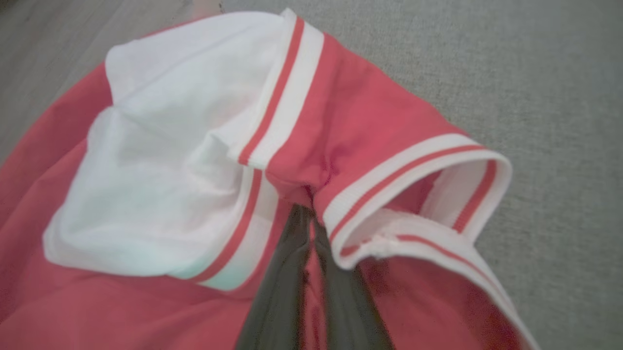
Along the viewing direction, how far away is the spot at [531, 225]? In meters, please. 0.097 meters.
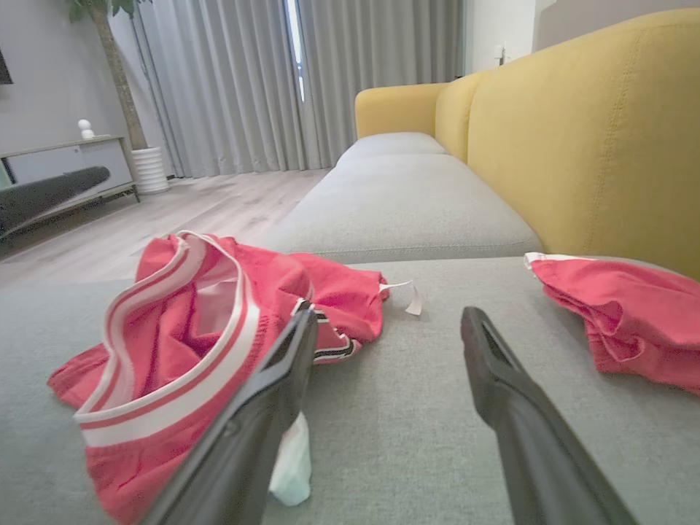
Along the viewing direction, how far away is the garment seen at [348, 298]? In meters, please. 0.332 meters.
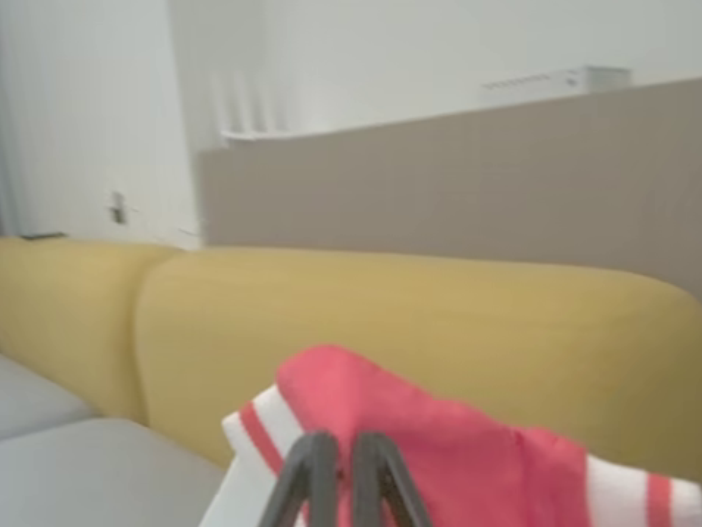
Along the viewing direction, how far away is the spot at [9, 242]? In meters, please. 2.524 meters.
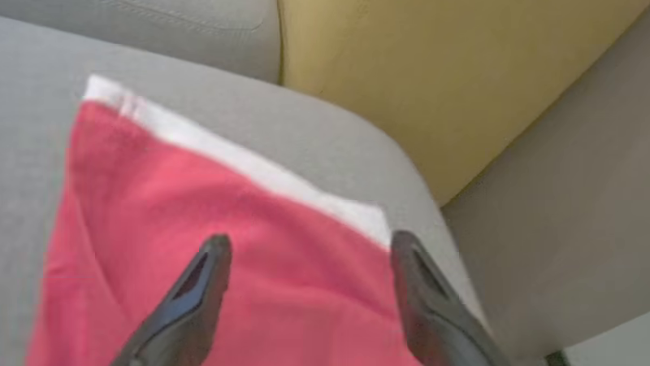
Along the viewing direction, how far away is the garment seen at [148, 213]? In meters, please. 0.193 meters.
